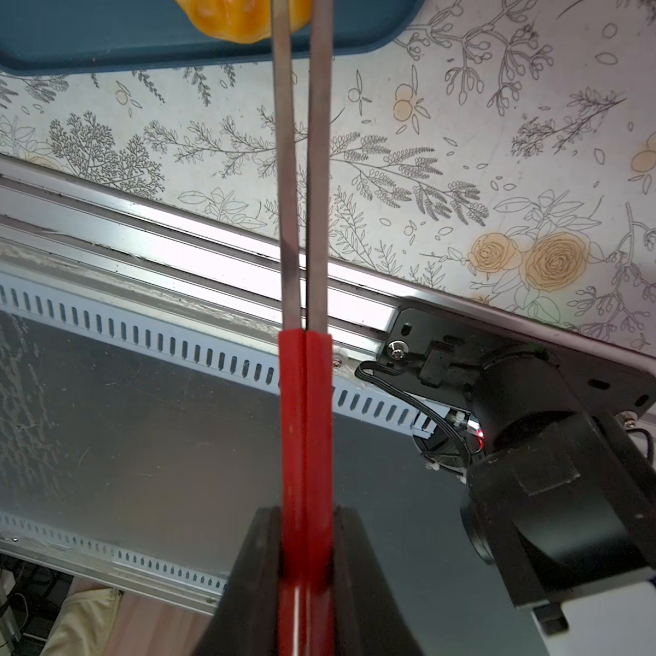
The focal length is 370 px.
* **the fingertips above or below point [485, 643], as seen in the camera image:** Above.
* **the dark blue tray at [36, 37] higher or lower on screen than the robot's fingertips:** Higher.
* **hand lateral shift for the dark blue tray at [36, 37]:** 16.0 centimetres left.
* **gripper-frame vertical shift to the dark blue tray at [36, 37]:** 13.4 centimetres up.
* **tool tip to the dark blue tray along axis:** 20.7 centimetres.
